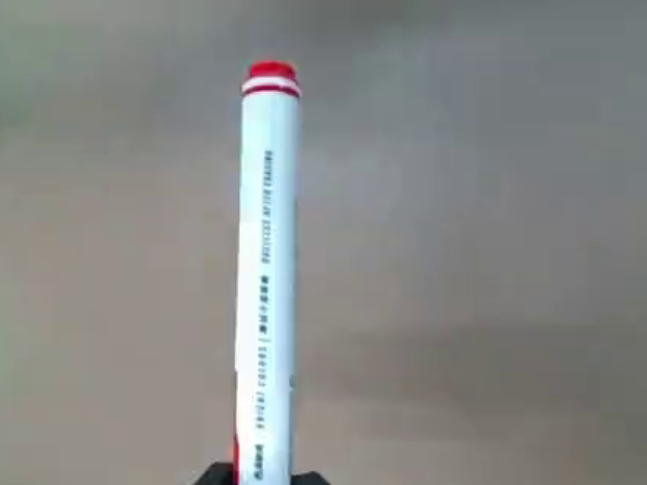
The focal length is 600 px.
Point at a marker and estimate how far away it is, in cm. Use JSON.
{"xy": [265, 275], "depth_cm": 14.2}
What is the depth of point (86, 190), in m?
0.372
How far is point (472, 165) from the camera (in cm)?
31.6
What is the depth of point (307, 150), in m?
0.344
